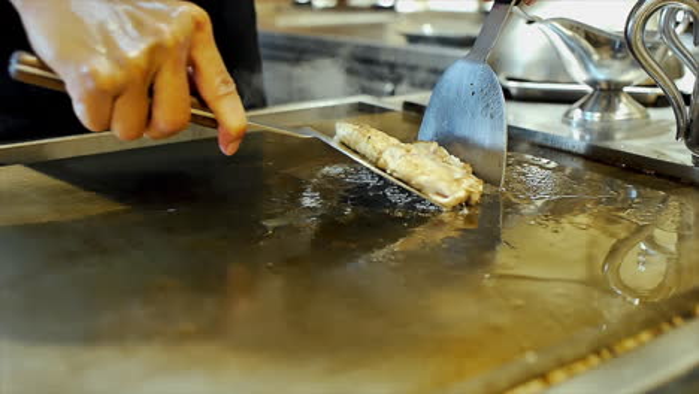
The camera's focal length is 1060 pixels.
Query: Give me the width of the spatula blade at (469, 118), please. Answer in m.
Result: 0.063 m
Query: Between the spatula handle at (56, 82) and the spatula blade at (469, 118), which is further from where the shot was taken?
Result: the spatula blade
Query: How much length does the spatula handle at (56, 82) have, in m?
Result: 0.125 m
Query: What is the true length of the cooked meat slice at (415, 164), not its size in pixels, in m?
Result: 0.103 m
